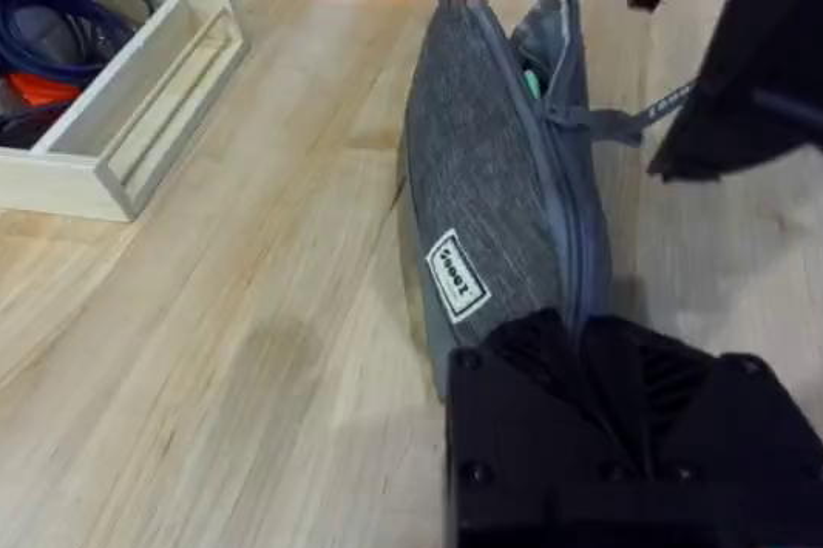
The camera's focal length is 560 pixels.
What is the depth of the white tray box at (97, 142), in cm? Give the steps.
Actual size ≈ 18.9 cm
Edges: (0, 206), (243, 48)
Apparent size = √((243 − 0)² + (206 − 48)²) = 290 px
Depth = focal length × actual size / apparent size = 560 × 18.9 / 290 = 36.5 cm
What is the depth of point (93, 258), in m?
0.310
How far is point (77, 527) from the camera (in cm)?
22.6
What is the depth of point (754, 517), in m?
0.087
